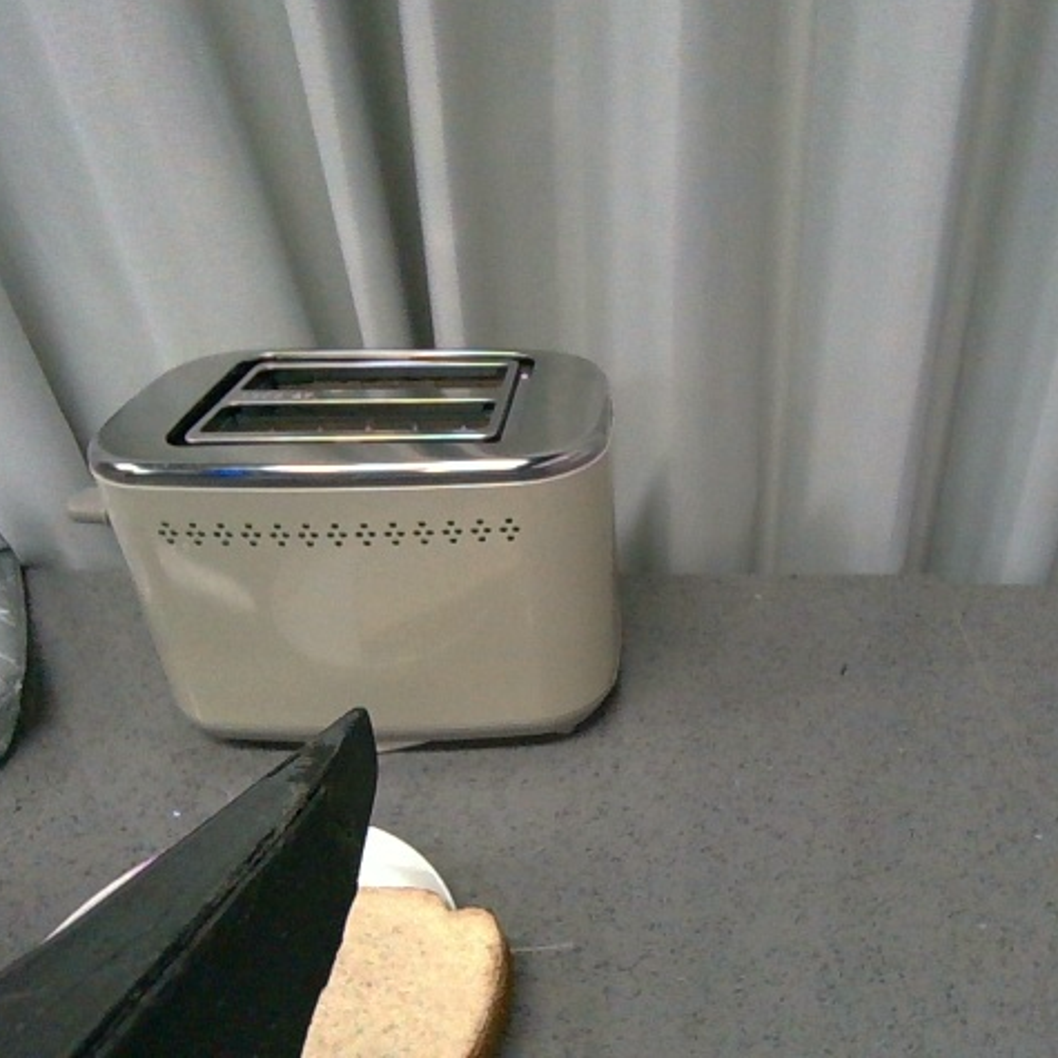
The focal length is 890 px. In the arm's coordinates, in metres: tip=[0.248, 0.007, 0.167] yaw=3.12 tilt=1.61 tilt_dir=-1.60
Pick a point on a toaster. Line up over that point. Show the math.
Toaster: pixel (357, 549)
Where the gripper would land: below the picture
Offset right in the picture ≈ -0.147 m
Offset up in the picture ≈ 0.285 m
Picture right, in the arm's axes = (cos(yaw), sin(yaw)) = (cos(3.12), sin(3.12)) = (-1.000, 0.022)
Picture up, in the arm's axes = (-sin(yaw), cos(yaw)) = (-0.022, -1.000)
Move = offset right × picture right + offset up × picture up = -0.147 × (-1.000, 0.022) + 0.285 × (-0.022, -1.000) = (0.141, -0.288) m
Goal = tip + move = (0.248, 0.007) + (0.141, -0.288) = (0.389, -0.281) m
Distance to move = √(0.141² + (-0.288)²) = 0.321 m
Lined up before moving (within 0.02 m)? 0.321 ≥ 0.02, so no
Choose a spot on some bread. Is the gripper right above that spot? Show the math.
Bread: pixel (408, 976)
Where the gripper would land: below the picture
Offset right in the picture ≈ -0.110 m
Offset up in the picture ≈ 0.148 m
Picture right, in the arm's axes = (cos(yaw), sin(yaw)) = (cos(3.12), sin(3.12)) = (-1.000, 0.022)
Picture up, in the arm's axes = (-sin(yaw), cos(yaw)) = (-0.022, -1.000)
Move = offset right × picture right + offset up × picture up = -0.110 × (-1.000, 0.022) + 0.148 × (-0.022, -1.000) = (0.107, -0.150) m
Goal = tip + move = (0.248, 0.007) + (0.107, -0.150) = (0.355, -0.143) m
Distance to move = √(0.107² + (-0.150)²) = 0.184 m
Lined up (within 0.02 m)? 0.184 ≥ 0.02, so no
